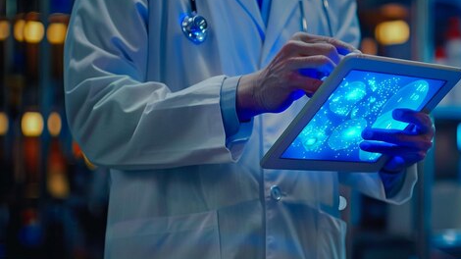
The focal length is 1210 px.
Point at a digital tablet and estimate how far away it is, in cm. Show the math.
Pixel: (358, 111)
Edge pixels: (262, 166), (458, 68)
Apparent span = sqrt((458 - 262)**2 + (166 - 68)**2) = 219 px
Physical span ~ 29.8 cm
Distance from the camera = focal length * physical span / apparent span = 1210 * 29.8 / 219 = 164.6 cm
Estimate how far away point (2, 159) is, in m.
3.364
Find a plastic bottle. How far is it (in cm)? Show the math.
Pixel: (456, 57)
Edge pixels: (454, 17), (459, 104)
Apparent span = sqrt((459 - 454)**2 + (104 - 17)**2) = 87 px
Physical span ~ 23.2 cm
Distance from the camera = focal length * physical span / apparent span = 1210 * 23.2 / 87 = 322.7 cm
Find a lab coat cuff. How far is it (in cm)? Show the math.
Pixel: (231, 119)
Edge pixels: (227, 77), (237, 159)
Apparent span = sqrt((237 - 227)**2 + (159 - 77)**2) = 83 px
Physical span ~ 11.9 cm
Distance from the camera = focal length * physical span / apparent span = 1210 * 11.9 / 83 = 173.5 cm
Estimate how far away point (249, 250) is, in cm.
184.0
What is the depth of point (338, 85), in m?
1.549
